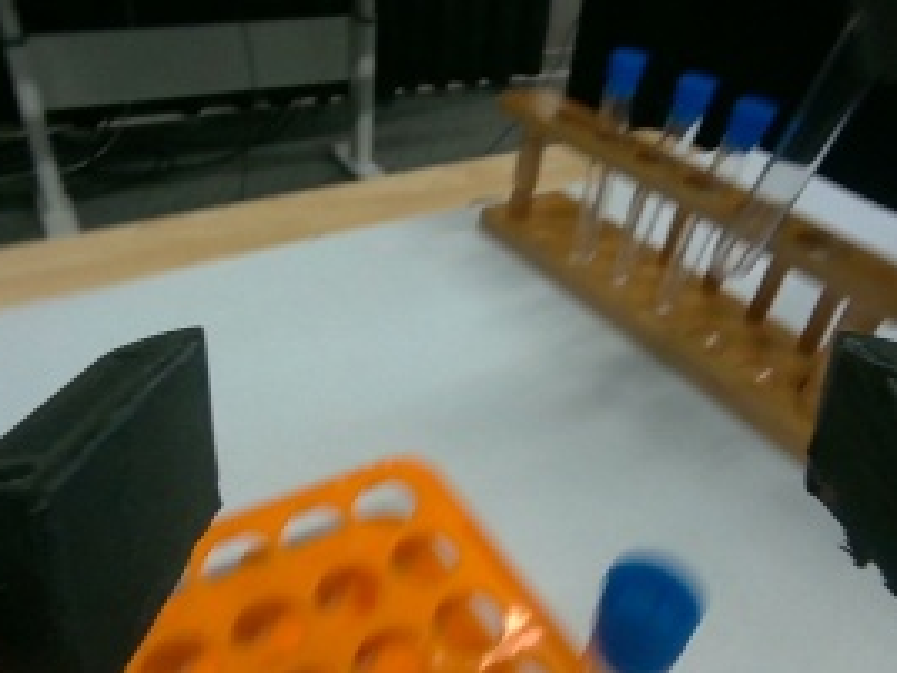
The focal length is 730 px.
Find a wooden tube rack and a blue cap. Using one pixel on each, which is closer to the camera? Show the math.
Wooden tube rack: at (754, 359), depth ~ 35.0 cm
Blue cap: at (650, 604), depth ~ 11.9 cm
Comparison: 11.9 < 35.0
Closer: blue cap
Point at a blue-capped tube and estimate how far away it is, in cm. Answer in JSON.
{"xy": [630, 58], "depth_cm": 35.4}
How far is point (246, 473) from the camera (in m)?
0.285
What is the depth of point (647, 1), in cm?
133.8
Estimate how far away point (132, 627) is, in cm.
7.6
